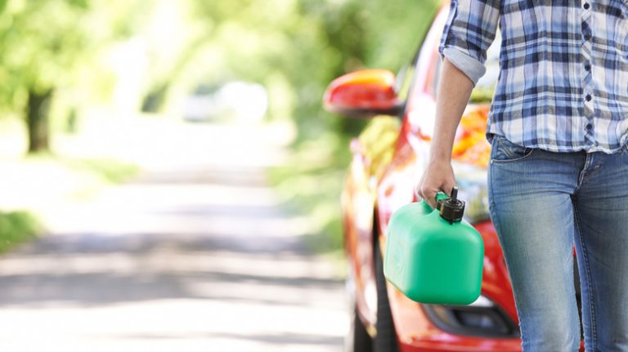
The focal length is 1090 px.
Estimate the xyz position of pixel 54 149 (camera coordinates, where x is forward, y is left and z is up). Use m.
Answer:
(24.59, 5.85, 0.61)

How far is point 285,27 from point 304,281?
55.0 feet

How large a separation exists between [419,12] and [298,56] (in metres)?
16.4

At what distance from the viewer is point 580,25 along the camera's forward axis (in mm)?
2537

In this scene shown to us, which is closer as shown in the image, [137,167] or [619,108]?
[619,108]

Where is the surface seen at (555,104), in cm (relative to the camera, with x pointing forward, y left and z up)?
(251, -56, 16)

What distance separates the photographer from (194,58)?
180 ft

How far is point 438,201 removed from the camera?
254 centimetres

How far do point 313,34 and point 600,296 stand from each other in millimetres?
20010

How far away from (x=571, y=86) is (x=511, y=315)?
1101 mm

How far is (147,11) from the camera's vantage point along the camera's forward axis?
18984 mm

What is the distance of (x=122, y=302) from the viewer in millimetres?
7207

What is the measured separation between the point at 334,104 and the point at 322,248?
20.0 feet

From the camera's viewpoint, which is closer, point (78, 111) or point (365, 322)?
point (365, 322)

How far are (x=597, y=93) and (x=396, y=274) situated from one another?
0.64m

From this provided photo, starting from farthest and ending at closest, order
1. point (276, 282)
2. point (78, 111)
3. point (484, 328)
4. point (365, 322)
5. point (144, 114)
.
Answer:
point (144, 114)
point (78, 111)
point (276, 282)
point (365, 322)
point (484, 328)

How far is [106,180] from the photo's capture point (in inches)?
760

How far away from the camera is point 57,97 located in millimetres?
22922

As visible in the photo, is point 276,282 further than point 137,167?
No

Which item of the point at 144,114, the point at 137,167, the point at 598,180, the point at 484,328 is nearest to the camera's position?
the point at 598,180

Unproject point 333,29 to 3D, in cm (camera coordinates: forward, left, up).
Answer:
(1922, -34, 258)

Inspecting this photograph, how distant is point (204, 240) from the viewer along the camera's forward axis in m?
11.1

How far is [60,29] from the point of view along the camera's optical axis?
539 inches
